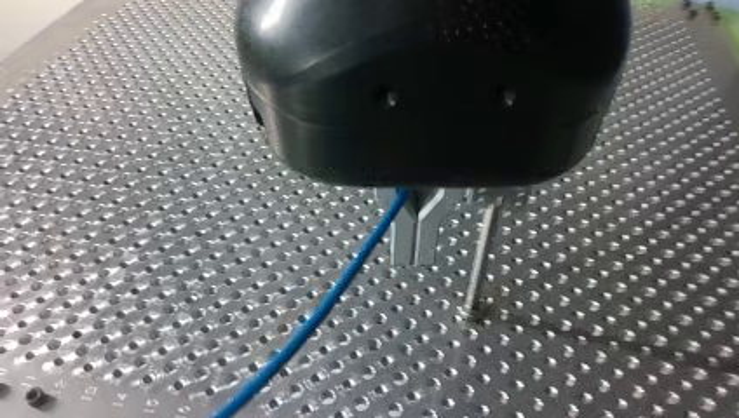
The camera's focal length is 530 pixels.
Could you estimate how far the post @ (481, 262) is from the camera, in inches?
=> The post @ (481, 262) sits about 12.6 in away.
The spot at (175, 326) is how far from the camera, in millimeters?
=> About 353 mm from the camera.
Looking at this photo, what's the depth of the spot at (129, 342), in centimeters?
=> Looks like 34.2 cm.
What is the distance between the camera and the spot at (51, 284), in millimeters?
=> The depth is 373 mm.
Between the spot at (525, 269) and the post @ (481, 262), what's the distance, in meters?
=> I get 0.080 m.
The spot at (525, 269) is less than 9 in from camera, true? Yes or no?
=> No
